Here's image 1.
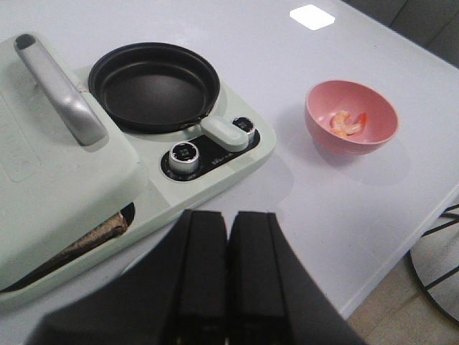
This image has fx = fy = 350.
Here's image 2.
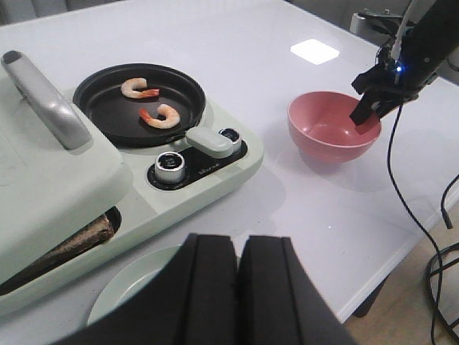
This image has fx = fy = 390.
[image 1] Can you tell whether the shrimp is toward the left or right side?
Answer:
right
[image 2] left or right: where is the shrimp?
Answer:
left
